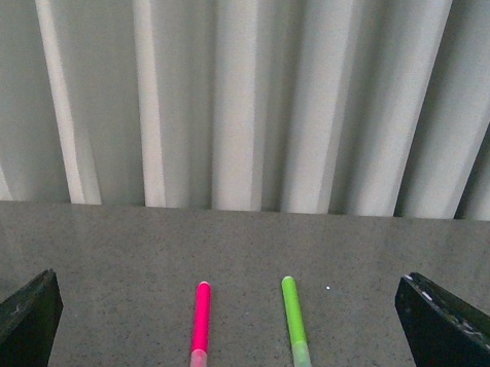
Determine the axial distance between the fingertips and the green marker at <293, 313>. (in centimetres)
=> 23.7
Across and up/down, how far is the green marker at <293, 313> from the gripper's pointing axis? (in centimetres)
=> 10.4 right and 26.1 down
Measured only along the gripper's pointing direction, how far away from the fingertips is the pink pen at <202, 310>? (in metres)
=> 0.242
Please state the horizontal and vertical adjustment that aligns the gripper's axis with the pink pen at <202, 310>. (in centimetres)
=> 0.7 right and 26.2 down
